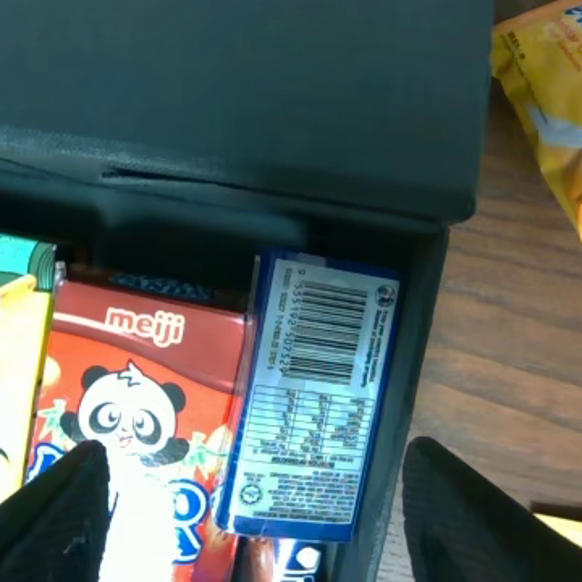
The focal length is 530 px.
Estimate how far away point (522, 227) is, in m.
0.177
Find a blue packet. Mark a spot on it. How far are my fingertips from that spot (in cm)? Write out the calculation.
Where the fingertips would meet: at (247, 481), depth ≈ 9.5 cm
Blue packet: at (311, 388), depth ≈ 13.5 cm
Ahead = object depth − fingertip depth = 13.5 − 9.5 = 4.0 cm
Right of the fingertips ≈ 1.6 cm
Down from the fingertips ≈ -0.9 cm
Distance = √(ahead² + right² + down²) = √(4.0² + 1.6² + (-0.9)²) = 4.4 cm
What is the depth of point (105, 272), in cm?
16.6
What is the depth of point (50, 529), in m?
0.071
